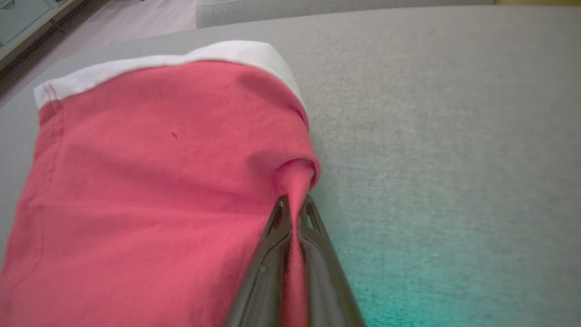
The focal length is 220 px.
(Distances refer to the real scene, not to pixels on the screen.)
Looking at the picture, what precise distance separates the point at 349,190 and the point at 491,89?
149 millimetres

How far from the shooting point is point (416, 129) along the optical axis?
16.3cm

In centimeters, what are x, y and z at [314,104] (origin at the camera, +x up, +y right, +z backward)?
(5.1, 2.1, -19.4)

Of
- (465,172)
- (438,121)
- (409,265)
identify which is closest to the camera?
(409,265)

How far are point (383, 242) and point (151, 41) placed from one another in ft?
1.345

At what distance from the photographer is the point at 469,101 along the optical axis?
0.566ft

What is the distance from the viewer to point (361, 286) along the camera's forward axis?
0.117 metres

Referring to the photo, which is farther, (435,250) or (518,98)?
(518,98)

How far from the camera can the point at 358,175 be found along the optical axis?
0.491 ft

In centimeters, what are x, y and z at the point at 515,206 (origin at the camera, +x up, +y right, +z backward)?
(-2.4, 12.9, -12.5)

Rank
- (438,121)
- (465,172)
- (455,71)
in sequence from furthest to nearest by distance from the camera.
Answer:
(455,71), (438,121), (465,172)

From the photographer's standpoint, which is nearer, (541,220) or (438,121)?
(541,220)

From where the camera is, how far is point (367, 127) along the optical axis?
17.1 centimetres

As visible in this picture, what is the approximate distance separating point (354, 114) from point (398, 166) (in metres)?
0.056

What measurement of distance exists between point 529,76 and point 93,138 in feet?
1.109

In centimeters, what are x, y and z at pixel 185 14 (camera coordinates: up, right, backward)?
(93.9, -65.2, -139.0)

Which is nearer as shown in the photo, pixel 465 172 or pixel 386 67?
pixel 465 172

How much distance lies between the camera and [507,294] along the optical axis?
0.105 metres

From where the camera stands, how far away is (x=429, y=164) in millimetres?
147

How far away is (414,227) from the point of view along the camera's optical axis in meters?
0.128

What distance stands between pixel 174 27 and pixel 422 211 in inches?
63.63

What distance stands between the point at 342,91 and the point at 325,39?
0.095 m

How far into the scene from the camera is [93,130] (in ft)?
0.489
